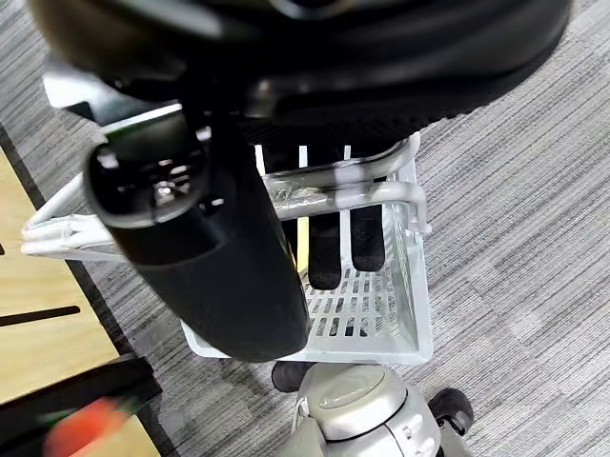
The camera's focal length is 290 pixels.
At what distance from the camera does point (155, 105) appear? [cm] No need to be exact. 5 centimeters
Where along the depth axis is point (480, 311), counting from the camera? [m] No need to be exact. 0.55 meters
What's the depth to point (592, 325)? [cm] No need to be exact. 52 centimeters
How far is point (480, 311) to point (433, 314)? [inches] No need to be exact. 3 inches
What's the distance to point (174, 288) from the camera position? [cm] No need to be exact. 6 centimeters
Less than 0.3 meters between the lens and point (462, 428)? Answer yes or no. no
